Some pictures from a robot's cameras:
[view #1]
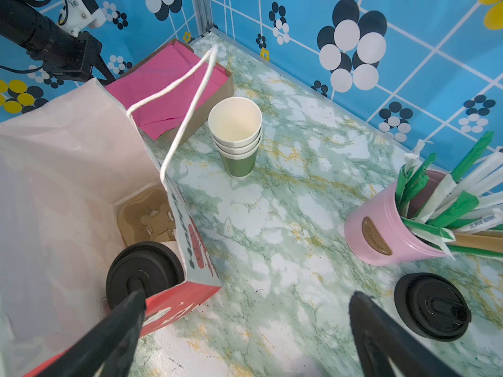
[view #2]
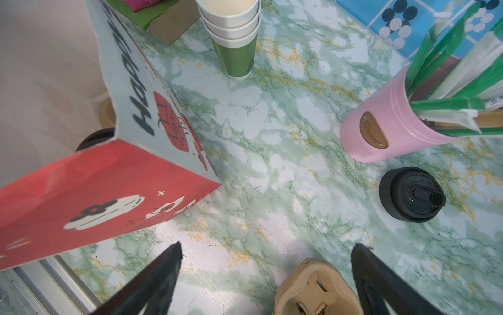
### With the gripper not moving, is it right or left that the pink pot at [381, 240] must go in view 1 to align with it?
Left

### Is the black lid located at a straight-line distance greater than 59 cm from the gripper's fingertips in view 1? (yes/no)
No

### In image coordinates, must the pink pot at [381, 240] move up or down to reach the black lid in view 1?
Down

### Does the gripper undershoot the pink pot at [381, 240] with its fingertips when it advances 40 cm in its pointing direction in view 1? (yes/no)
No

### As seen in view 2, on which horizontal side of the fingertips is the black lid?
Right

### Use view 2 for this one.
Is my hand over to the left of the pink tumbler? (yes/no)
Yes

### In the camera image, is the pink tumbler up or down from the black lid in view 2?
Up

